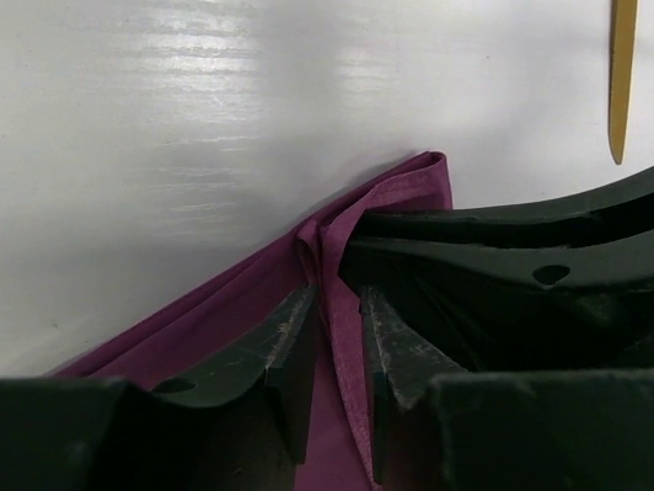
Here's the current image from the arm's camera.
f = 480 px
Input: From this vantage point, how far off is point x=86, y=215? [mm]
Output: Estimated at 138 millimeters.
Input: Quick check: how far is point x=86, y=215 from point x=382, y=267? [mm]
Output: Around 88 millimeters, point to point.
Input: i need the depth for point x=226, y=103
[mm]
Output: Depth: 148 millimeters.
